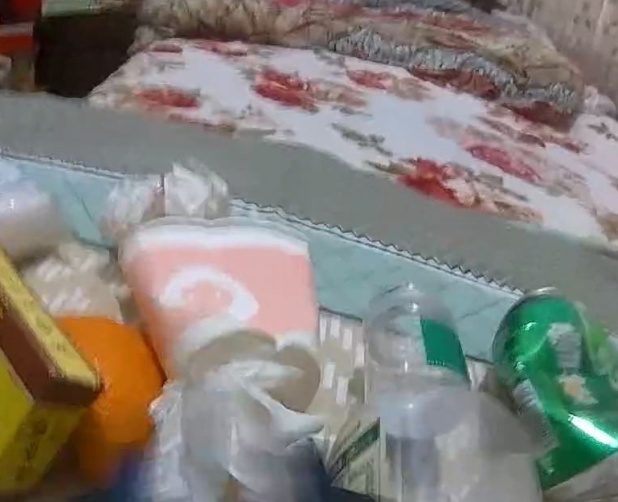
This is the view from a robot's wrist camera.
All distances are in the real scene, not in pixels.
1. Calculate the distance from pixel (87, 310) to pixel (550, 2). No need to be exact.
roughly 91 in
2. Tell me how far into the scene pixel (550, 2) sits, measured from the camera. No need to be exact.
roughly 71 in
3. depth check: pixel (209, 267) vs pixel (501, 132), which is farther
pixel (501, 132)
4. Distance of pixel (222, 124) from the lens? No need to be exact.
roughly 26 in
